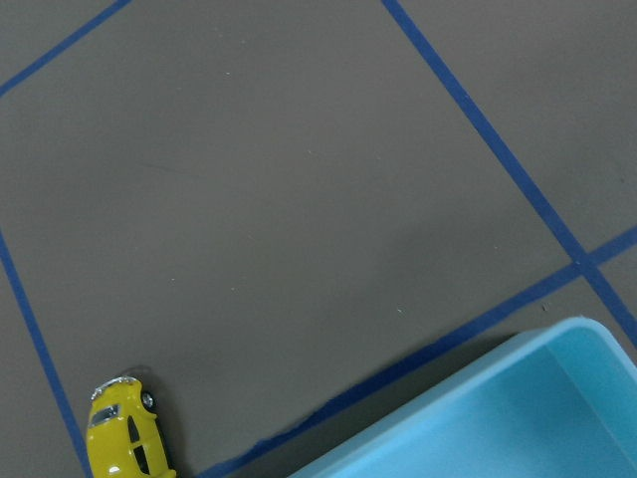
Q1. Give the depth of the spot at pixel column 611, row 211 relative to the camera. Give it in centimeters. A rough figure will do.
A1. around 31 centimeters

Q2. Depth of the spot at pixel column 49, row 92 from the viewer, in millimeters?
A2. around 428 millimeters

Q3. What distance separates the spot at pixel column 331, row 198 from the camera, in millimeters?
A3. around 353 millimeters

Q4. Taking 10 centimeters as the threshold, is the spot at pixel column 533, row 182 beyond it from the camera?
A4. yes

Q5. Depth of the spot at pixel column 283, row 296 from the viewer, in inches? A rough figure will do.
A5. around 14 inches

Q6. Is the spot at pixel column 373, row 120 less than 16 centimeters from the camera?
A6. no

